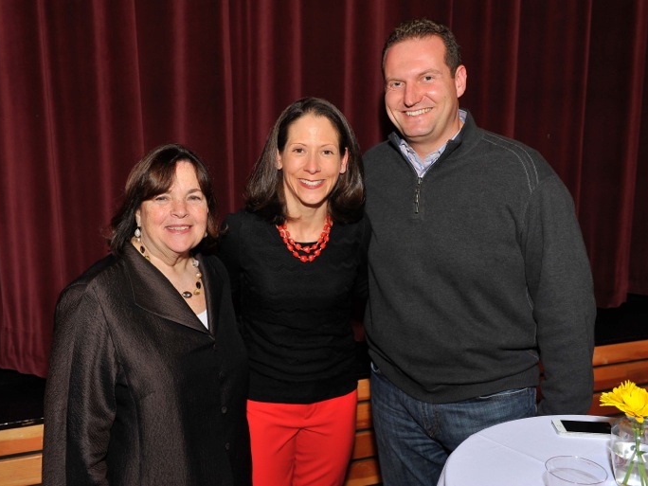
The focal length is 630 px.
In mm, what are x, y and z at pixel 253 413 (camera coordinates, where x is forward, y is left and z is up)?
(1807, 204, -493)

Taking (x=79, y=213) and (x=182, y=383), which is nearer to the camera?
(x=182, y=383)

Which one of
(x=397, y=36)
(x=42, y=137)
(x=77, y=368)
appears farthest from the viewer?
(x=42, y=137)

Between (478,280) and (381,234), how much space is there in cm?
32

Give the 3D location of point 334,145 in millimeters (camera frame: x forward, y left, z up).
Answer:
(1827, -32, 285)

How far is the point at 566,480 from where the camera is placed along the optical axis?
122 cm

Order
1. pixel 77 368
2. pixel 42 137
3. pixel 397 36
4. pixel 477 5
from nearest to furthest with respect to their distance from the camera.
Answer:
pixel 77 368
pixel 397 36
pixel 42 137
pixel 477 5

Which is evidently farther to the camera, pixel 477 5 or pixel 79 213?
pixel 477 5

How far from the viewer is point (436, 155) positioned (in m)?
1.80

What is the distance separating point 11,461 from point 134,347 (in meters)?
1.15

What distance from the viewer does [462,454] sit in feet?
4.62

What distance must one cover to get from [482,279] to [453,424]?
41 centimetres

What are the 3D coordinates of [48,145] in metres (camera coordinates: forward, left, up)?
(2.39, 1.05, 0.37)

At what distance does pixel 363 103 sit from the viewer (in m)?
2.83

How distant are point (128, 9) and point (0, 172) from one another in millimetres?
787

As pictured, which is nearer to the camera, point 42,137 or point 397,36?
point 397,36

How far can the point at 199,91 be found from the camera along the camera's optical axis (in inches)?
100

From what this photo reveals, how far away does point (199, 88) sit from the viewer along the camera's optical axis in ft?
8.35

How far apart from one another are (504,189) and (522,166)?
8 cm

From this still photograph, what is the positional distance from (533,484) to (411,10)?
7.19ft

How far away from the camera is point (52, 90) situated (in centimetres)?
235

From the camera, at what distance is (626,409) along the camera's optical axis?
1.20m

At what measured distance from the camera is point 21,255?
2440 millimetres
